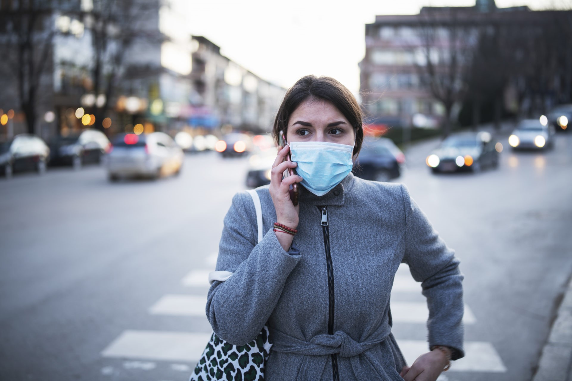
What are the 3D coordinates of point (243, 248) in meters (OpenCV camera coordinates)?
(-0.16, 0.22, 1.83)

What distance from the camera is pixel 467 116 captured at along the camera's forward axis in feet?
174

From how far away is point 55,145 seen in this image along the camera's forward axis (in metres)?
26.6

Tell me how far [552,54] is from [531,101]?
663 centimetres

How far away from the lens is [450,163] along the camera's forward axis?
69.0 feet

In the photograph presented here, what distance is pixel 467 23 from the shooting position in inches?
1449

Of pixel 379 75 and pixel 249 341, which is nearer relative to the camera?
pixel 249 341

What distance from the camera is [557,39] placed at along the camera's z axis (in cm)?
4400

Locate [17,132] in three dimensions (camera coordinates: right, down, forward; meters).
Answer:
(-23.27, -5.05, 42.28)

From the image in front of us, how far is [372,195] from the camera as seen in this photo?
198cm

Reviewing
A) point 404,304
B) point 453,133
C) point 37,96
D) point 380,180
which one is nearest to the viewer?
point 404,304

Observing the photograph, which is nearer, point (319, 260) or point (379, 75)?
point (319, 260)

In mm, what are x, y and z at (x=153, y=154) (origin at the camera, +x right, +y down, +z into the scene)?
(-5313, -1437, 19516)

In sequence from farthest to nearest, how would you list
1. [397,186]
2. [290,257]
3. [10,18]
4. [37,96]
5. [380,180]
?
[37,96], [10,18], [380,180], [397,186], [290,257]

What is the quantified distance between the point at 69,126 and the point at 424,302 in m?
44.1

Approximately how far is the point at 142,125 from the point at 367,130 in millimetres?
53696

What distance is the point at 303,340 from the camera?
1.81 m

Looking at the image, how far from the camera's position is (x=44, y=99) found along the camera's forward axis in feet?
134

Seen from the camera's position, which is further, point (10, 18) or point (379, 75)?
point (379, 75)

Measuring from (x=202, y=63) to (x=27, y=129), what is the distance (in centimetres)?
4787

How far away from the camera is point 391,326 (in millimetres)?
2035

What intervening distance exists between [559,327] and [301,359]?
13.2 ft

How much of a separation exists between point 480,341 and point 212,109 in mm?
69553
